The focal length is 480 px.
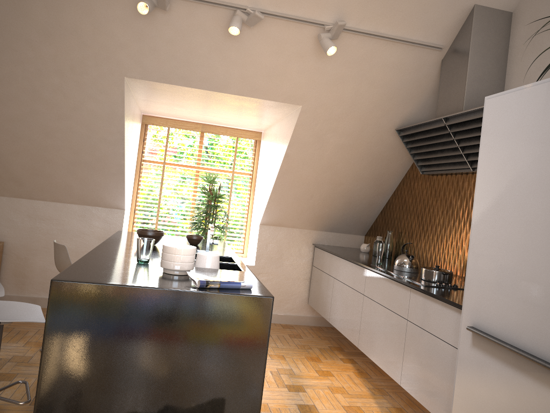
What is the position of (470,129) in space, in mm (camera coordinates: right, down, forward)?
(1468, -422, 3568)

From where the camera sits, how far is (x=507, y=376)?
196 centimetres

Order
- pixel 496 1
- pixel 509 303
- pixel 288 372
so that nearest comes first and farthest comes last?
pixel 509 303 < pixel 496 1 < pixel 288 372

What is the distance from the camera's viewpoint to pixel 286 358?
4198mm

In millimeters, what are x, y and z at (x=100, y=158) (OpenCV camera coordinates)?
(-1629, -254, 4433)

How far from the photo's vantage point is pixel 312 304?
5.22m

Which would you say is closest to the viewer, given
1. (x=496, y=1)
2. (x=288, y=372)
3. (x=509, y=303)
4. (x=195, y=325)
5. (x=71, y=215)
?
(x=509, y=303)

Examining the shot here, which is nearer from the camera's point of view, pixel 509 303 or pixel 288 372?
pixel 509 303

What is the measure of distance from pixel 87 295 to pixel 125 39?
211 centimetres

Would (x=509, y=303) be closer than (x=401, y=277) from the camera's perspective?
Yes

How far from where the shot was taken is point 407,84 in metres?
3.90

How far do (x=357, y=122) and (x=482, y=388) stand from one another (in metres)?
2.57

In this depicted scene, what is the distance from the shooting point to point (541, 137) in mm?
1938

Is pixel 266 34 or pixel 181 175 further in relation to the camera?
pixel 181 175

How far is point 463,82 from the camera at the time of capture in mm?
3396

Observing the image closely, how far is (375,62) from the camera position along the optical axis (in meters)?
3.72

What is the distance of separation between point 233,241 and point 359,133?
2.38m

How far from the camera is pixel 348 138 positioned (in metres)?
4.35

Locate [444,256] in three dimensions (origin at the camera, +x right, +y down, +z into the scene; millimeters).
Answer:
(1390, 578, 3904)

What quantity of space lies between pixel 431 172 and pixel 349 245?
167 centimetres

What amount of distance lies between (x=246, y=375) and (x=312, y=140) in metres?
2.53

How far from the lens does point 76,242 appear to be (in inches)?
194

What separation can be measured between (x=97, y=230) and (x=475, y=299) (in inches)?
155
